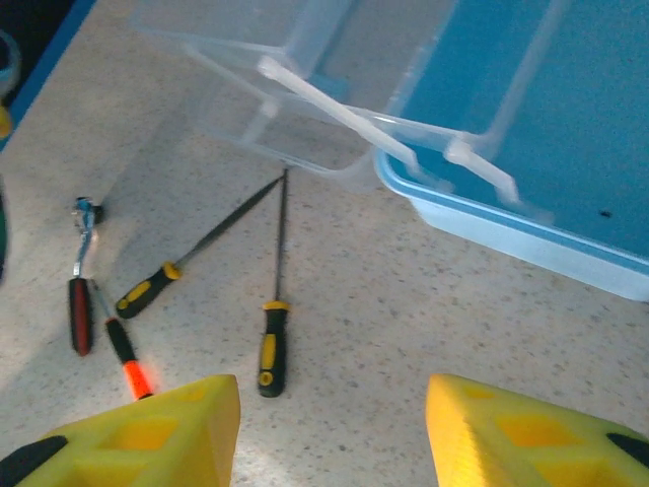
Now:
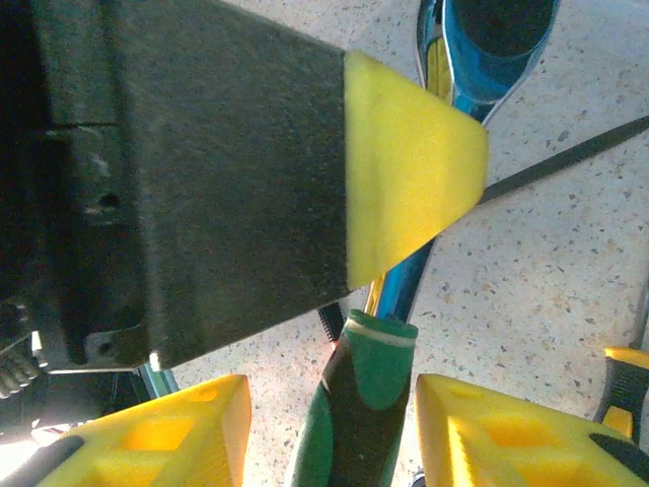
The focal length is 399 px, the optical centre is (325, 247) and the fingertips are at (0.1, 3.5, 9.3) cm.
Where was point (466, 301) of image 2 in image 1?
[204, 308]
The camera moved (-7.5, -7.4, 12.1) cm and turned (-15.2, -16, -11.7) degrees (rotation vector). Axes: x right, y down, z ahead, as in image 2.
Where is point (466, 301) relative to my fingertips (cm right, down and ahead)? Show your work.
Same point in image 1: (204, 308)
Lens distortion: small
Without the rotation = (204, 308) rotated by (15.2, 16, 11.7) degrees = (320, 188)
Parallax in x = 320 - 466 = -146 px
Pixels from centre = 320 - 325 = -5 px
Depth = (focal length · move right - pixels from centre · move ahead) / parallax = (399 · (-7.5) - (-5) · 12.1) / (-146) = (-2992.5 - (-60.5)) / (-146) = -2932 / (-146) = 20.1 cm
Right of the camera = (x - centre x) · depth / focal length = (466 - 325) · 20.1 / 399 = 7.1 cm
Down from the camera = (y - centre y) · depth / focal length = (301 - 247) · 20.1 / 399 = 2.7 cm
Offset = (right, down, depth) - fingertips = (7.1, 2.7, 20.1) - (0.1, 3.5, 9.3) = (7.0, -0.8, 10.8) cm
Between the fingers? no
